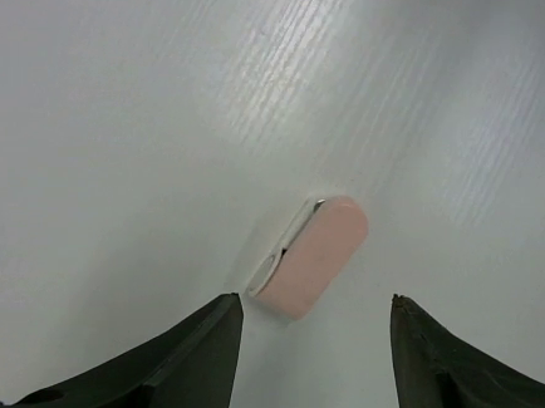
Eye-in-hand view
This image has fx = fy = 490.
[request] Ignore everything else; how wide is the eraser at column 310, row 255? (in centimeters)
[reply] approximately 3.5 cm
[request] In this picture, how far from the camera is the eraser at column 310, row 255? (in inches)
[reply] approximately 9.8 in
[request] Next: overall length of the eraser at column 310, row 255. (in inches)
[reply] approximately 2.8 in
